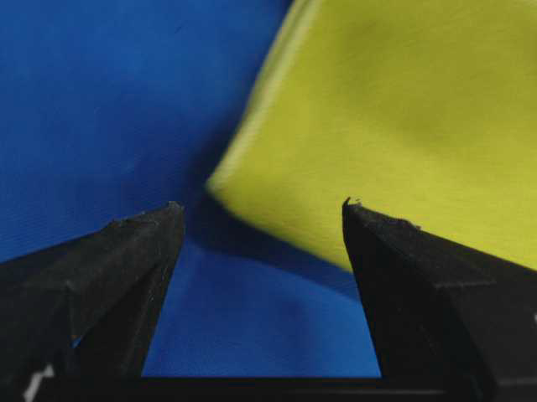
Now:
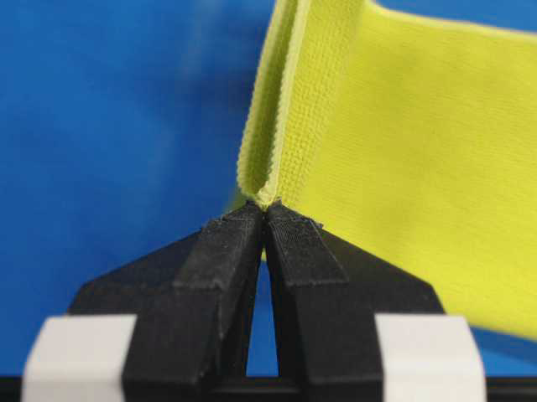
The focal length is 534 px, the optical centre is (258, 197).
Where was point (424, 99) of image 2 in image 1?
out of view
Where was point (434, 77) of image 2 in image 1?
out of view
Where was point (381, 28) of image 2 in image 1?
out of view
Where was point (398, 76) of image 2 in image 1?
out of view
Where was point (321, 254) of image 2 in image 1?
on the gripper
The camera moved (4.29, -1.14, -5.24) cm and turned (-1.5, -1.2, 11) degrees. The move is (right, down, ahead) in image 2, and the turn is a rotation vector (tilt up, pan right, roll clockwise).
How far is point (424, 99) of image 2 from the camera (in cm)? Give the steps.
In image 1: out of view, so can't triangulate
Depth by eye ≈ 19.8 cm
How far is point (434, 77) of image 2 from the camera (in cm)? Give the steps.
In image 1: out of view, so can't triangulate
Depth by eye ≈ 19.9 cm
